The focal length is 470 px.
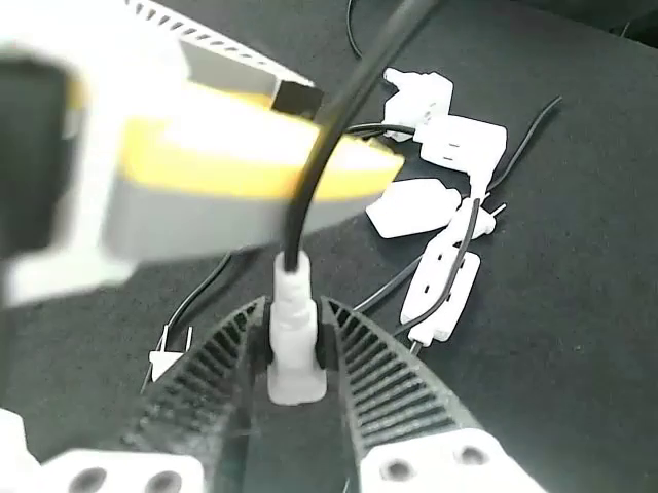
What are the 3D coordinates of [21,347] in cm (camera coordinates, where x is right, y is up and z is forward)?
(-16.6, -6.0, 25.8)

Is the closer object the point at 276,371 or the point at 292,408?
the point at 276,371

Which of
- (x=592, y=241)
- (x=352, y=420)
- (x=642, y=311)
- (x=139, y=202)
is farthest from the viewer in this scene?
(x=592, y=241)

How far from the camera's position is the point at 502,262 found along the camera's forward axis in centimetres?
27.5

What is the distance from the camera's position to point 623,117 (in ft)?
1.09

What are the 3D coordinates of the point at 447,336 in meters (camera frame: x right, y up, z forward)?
(0.065, -0.050, 0.242)

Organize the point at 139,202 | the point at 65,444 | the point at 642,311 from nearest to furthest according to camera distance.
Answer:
the point at 139,202
the point at 65,444
the point at 642,311

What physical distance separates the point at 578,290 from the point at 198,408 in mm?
242

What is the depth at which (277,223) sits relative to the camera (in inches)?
3.31

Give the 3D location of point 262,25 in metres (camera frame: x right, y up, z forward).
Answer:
(-0.052, 0.187, 0.409)

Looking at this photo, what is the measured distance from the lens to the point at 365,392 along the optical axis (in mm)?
93

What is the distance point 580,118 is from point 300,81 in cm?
28.5

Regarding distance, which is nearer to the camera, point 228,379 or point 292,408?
point 228,379

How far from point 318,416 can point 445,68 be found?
0.28m

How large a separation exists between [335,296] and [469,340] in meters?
0.08

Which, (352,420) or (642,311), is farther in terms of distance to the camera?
(642,311)

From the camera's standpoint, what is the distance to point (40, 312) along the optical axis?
26.9 centimetres

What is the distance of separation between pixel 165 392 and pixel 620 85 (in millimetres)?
391

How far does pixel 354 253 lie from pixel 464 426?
0.658 feet

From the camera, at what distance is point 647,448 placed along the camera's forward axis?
220 mm

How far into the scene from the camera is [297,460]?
223 mm

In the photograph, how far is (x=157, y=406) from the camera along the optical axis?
8.8cm

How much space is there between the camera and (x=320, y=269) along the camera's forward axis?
277 millimetres
